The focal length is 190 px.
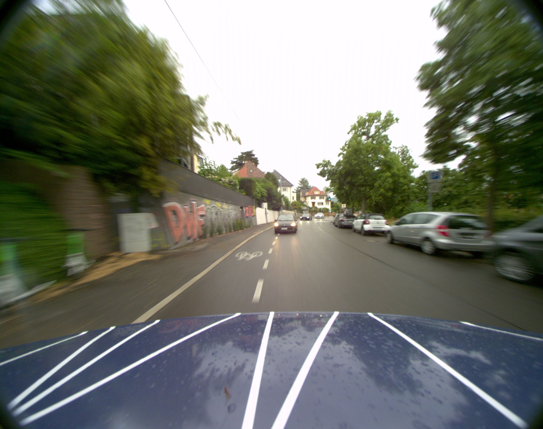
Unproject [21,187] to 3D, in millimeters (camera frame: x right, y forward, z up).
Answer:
(-6699, 5089, 779)

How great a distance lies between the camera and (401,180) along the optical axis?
1809 cm

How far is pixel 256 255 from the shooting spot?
25.1ft

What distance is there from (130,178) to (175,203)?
181cm

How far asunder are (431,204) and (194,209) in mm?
19679

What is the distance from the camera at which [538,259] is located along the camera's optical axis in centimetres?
376

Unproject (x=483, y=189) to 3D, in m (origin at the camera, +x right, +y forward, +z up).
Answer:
(15.70, 14.22, 1.98)

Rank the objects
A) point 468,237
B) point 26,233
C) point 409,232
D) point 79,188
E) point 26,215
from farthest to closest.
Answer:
point 409,232 → point 468,237 → point 79,188 → point 26,215 → point 26,233

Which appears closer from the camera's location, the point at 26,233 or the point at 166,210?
the point at 26,233

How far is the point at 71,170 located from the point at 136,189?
5.72ft

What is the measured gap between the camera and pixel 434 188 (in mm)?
9740

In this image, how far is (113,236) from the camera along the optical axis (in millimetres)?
6899

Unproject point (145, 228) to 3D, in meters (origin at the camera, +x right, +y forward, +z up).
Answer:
(-4.76, 7.17, -0.46)

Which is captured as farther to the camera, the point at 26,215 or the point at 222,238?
the point at 222,238

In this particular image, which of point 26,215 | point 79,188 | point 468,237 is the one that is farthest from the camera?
point 468,237

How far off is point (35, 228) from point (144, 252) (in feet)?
9.22

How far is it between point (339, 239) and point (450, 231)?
5081 mm

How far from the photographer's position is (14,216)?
4349mm

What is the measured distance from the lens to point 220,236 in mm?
12759

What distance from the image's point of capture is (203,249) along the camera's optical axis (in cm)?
840

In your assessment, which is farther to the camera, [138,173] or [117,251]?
[117,251]

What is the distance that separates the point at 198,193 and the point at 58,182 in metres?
5.81

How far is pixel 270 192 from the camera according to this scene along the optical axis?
29.1 meters
